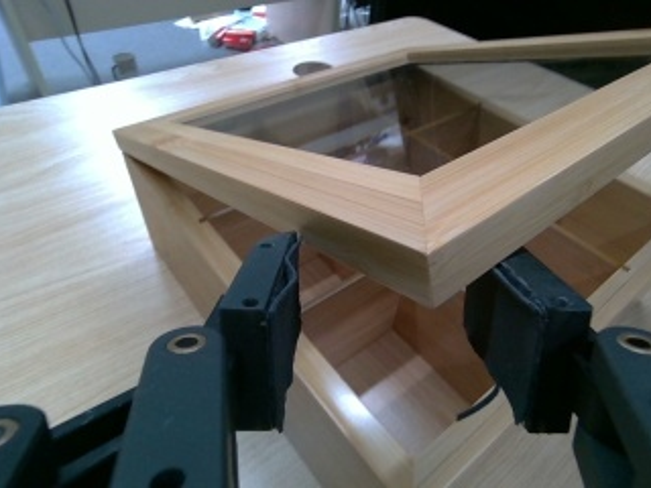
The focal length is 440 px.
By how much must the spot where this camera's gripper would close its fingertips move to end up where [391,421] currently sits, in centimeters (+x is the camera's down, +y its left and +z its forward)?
(8.0, -1.8, 10.2)

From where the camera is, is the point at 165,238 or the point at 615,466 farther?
the point at 165,238

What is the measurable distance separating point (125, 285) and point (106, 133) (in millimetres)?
190

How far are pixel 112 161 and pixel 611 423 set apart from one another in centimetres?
38.6

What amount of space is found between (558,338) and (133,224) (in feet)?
0.99

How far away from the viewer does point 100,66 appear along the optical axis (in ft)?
6.55

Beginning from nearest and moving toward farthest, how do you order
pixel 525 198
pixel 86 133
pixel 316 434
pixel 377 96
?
pixel 525 198 < pixel 316 434 < pixel 377 96 < pixel 86 133

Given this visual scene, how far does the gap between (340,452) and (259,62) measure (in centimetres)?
47.7

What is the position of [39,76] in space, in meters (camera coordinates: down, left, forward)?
(-0.547, 0.928, 1.470)

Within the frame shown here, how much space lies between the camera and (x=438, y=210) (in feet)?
0.28

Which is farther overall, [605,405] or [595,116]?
[595,116]

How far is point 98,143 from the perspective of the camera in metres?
0.39

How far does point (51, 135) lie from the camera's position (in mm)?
396

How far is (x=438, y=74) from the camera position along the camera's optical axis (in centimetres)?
31.3

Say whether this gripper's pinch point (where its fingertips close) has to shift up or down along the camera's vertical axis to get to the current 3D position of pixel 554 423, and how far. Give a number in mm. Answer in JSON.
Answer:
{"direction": "down", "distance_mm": 23}

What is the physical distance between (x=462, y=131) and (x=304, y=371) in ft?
0.68

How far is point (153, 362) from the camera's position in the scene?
64 millimetres

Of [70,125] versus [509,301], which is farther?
[70,125]

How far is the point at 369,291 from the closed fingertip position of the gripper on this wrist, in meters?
0.11

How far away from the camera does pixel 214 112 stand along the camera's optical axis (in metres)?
0.27

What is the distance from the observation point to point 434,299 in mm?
77

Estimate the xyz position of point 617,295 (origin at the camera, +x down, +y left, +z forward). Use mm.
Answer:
(22, -125, 183)

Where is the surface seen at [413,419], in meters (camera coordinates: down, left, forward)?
(0.087, -0.044, 0.217)

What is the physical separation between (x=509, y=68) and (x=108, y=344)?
0.29 meters

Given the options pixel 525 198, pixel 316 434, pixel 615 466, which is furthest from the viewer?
pixel 316 434

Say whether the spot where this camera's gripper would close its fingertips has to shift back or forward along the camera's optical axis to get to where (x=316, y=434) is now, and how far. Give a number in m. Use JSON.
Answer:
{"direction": "forward", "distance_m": 0.055}

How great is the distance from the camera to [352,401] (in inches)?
5.80
